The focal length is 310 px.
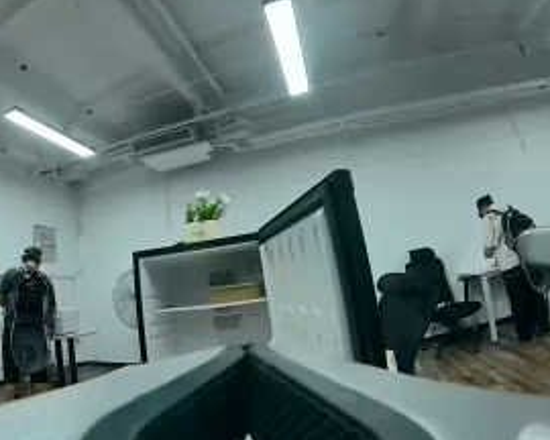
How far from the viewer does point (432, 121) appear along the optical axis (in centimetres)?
376.9

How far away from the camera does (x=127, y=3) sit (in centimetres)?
199.4

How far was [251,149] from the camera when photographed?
4.080 meters

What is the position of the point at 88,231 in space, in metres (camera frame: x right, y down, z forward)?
(-2.924, 0.209, 4.312)

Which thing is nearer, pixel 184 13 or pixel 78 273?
pixel 184 13

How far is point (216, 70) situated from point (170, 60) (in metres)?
0.784

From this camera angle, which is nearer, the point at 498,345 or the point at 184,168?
the point at 498,345

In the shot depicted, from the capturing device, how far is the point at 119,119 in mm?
3690

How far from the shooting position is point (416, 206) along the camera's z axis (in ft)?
11.989

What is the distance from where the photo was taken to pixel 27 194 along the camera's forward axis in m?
3.521

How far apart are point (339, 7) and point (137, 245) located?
12.990 feet

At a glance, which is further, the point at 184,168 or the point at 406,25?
the point at 184,168

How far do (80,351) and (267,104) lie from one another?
4.383 meters

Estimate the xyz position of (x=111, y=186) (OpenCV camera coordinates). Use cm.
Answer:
(-255.9, -51.4, 436.6)

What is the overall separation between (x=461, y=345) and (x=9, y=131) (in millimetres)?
5886

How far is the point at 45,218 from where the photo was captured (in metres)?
3.826

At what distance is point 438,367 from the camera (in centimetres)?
254.2

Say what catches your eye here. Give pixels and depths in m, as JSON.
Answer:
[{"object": "small tan box", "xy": [231, 292], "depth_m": 0.862}]
